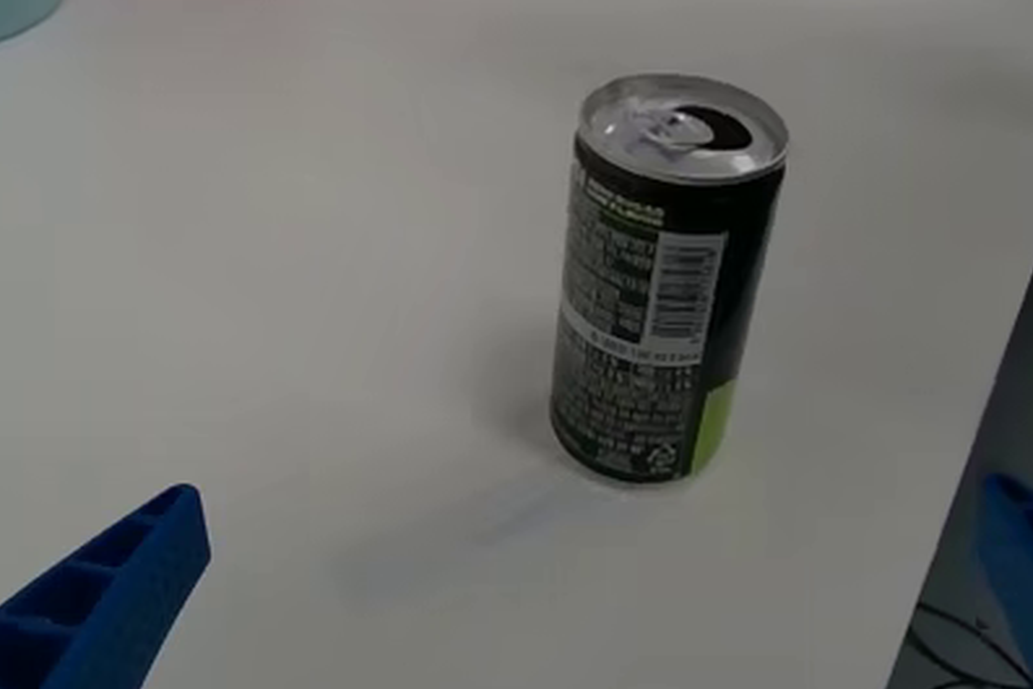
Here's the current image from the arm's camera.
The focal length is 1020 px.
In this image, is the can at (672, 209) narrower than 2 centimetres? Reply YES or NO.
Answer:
NO
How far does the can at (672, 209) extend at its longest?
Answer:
Around 11.3 centimetres
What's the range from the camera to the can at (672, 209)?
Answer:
Around 23.6 centimetres
